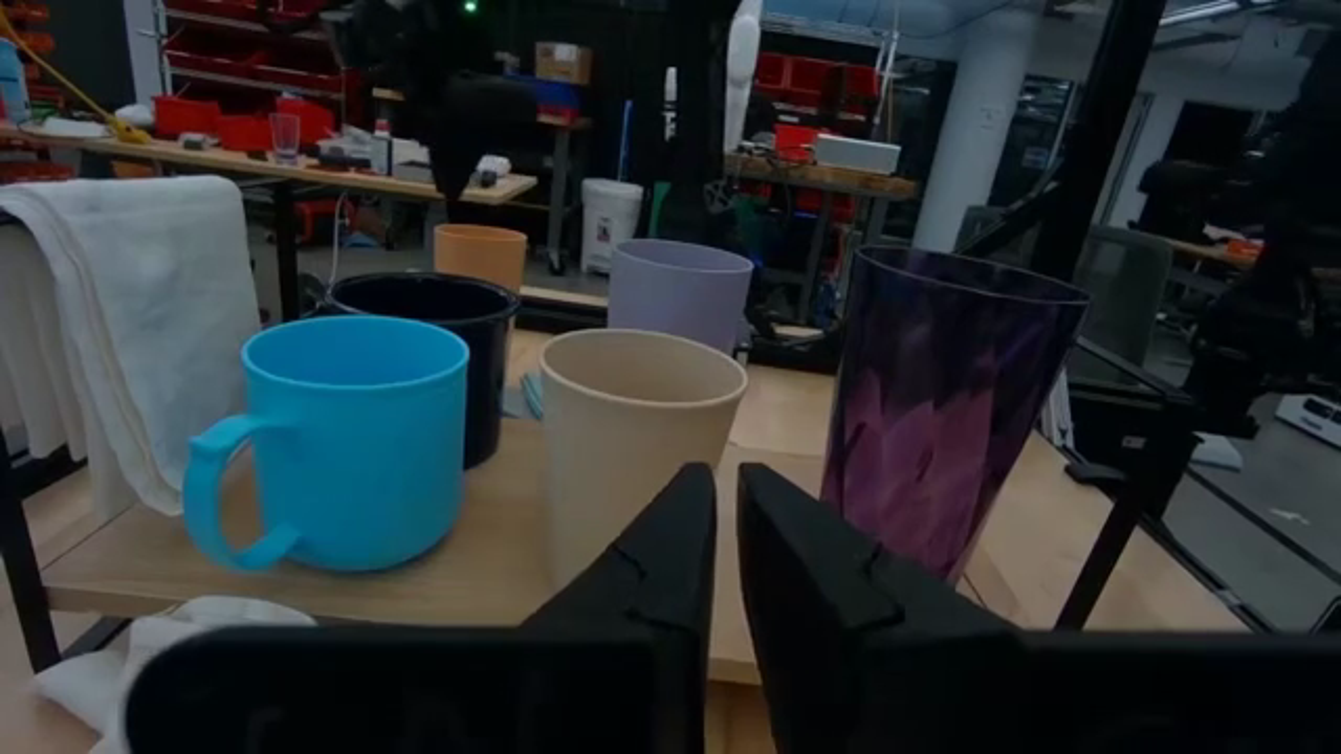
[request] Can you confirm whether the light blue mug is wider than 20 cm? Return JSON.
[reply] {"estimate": false}
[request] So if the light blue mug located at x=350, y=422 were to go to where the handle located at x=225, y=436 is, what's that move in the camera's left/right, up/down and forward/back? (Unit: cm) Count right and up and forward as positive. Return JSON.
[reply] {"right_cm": -3.2, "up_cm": -0.4, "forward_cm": -2.3}
